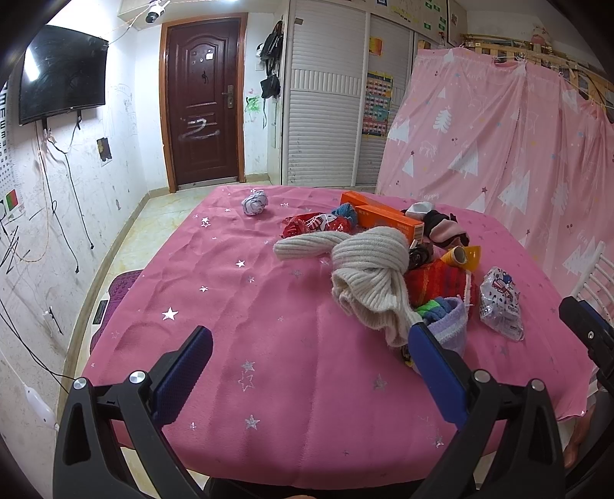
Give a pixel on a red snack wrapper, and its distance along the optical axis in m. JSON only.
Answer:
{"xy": [315, 225], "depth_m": 0.247}

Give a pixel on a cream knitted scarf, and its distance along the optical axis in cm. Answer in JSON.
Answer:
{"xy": [368, 268], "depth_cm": 15.8}

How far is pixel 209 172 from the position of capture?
2400 mm

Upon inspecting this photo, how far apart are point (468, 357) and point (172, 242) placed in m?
0.323

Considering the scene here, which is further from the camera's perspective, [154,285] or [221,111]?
[221,111]

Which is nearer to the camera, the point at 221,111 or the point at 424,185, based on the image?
the point at 424,185

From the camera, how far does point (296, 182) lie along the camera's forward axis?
7.062 ft

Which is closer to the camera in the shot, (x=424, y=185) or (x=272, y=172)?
(x=424, y=185)

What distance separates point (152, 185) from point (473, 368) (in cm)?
300.3

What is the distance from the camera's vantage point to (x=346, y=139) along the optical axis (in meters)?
2.008

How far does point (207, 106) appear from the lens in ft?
6.383

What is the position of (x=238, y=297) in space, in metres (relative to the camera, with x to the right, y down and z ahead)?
(-0.059, 0.030, 0.190)

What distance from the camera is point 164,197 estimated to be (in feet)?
7.295

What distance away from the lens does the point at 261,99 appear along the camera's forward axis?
2013 mm

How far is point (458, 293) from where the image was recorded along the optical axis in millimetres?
174

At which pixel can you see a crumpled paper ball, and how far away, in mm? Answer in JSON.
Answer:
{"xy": [253, 202], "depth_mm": 300}

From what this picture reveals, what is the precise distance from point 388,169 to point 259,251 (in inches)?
66.77

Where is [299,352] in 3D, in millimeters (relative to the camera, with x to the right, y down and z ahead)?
(-7, 63, 154)

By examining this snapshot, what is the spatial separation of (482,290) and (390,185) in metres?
1.649

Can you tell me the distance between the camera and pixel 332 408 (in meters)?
0.122
